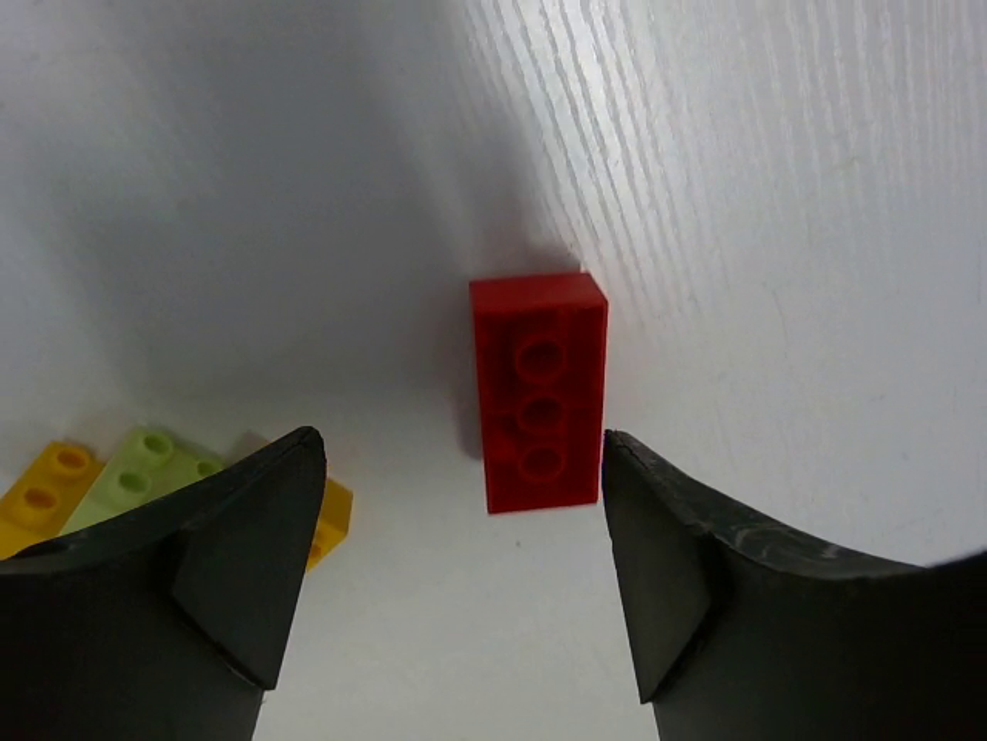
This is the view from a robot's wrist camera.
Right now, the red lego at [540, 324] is 3.5 cm from the gripper tips.
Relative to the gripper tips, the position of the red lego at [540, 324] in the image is higher.
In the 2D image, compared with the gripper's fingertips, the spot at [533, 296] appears higher.
